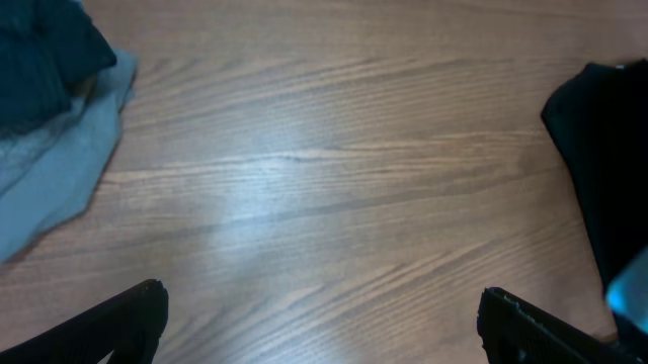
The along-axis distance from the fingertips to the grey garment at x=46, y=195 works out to 166mm.
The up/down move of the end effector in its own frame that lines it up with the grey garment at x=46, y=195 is 56mm down.
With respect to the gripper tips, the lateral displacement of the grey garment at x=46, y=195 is 231mm left.
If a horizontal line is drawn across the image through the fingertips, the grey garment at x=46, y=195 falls above it.
